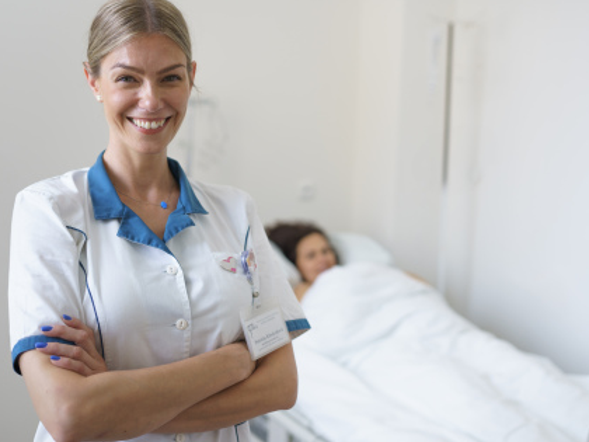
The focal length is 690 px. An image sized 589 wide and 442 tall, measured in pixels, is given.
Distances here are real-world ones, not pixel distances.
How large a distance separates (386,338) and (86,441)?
1740 mm

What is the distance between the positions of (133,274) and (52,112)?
6.00ft

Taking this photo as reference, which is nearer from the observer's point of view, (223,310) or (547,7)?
(223,310)

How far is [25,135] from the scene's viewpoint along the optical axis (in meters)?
2.72

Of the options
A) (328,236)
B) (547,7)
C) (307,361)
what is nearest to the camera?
(307,361)

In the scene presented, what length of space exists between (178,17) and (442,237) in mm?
2341

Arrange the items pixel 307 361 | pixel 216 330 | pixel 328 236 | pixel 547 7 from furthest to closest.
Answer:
1. pixel 328 236
2. pixel 547 7
3. pixel 307 361
4. pixel 216 330

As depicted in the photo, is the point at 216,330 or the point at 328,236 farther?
the point at 328,236

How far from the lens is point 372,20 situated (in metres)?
3.56

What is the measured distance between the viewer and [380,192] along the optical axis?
356 cm

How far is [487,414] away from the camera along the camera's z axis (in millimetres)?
2021

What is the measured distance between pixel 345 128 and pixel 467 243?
876 millimetres

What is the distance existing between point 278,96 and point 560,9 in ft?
4.37

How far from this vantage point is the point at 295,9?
3.37m

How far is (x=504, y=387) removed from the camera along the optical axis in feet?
7.62

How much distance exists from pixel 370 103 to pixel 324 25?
46 cm

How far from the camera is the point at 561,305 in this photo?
2929 mm

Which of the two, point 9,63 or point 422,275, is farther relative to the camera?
point 422,275

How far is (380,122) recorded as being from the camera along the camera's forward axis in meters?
3.54

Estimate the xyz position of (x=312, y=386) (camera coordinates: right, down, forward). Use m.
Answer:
(0.06, 0.55, 2.31)

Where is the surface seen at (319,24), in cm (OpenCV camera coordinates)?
(12, -99, 347)

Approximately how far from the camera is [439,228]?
3.59m

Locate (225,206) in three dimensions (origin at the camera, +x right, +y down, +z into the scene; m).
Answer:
(-0.14, -0.03, 1.38)
